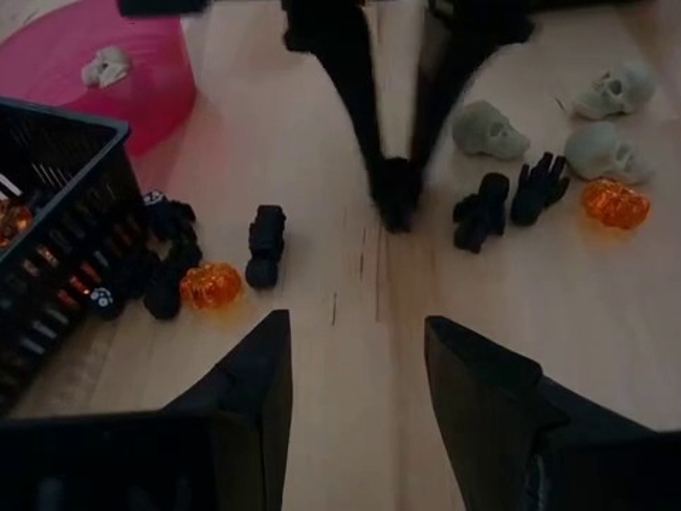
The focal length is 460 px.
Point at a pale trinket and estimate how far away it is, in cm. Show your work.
Location: (105, 64)
Edges: (89, 86), (122, 53)
Apparent size = √((122 - 89)² + (86 - 53)²) = 47 px
True size ≈ 2.9 cm
Depth = focal length × true size / apparent size = 460 × 2.9 / 47 = 28.4 cm
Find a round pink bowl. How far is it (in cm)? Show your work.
Location: (155, 85)
Edges: (16, 31), (194, 104)
Apparent size = √((194 - 16)² + (104 - 31)²) = 192 px
True size ≈ 11.0 cm
Depth = focal length × true size / apparent size = 460 × 11.0 / 192 = 26.4 cm
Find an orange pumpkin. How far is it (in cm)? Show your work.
Location: (613, 203)
Edges: (603, 226), (624, 184)
Apparent size = √((624 - 603)² + (226 - 184)²) = 47 px
True size ≈ 1.8 cm
Depth = focal length × true size / apparent size = 460 × 1.8 / 47 = 17.6 cm
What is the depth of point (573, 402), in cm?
6.8
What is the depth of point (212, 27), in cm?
32.6
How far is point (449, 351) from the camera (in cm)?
9.0
